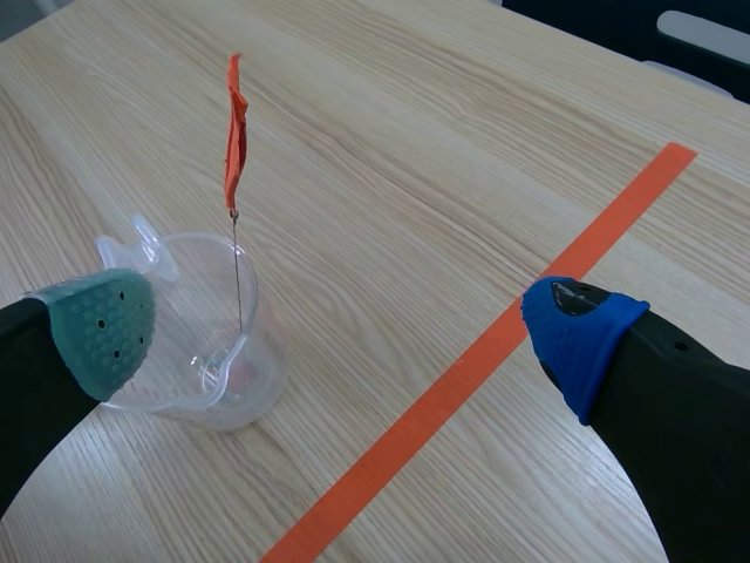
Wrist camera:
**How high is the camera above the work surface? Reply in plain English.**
The lens's height over the work surface is 27.0 cm.

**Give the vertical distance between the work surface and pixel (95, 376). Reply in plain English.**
Relative to the work surface, the height of pixel (95, 376) is 19.1 cm.

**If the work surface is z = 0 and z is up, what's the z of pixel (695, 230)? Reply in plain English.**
Pixel (695, 230) is 0.0 cm above the work surface.

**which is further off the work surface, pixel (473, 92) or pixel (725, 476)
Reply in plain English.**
Of pixel (473, 92) and pixel (725, 476), pixel (725, 476) is higher.

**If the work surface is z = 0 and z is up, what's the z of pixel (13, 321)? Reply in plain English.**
Pixel (13, 321) is 21.1 cm above the work surface.

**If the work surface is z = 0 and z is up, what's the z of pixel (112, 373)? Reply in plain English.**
Pixel (112, 373) is 18.7 cm above the work surface.

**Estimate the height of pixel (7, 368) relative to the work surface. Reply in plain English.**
Measured up from the work surface, pixel (7, 368) is at 20.9 cm.

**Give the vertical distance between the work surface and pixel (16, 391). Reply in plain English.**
Relative to the work surface, the height of pixel (16, 391) is 20.6 cm.

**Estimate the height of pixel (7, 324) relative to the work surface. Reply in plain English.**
Relative to the work surface, the height of pixel (7, 324) is 21.2 cm.

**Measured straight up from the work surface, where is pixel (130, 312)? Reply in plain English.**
Measured up from the work surface, pixel (130, 312) is at 19.0 cm.

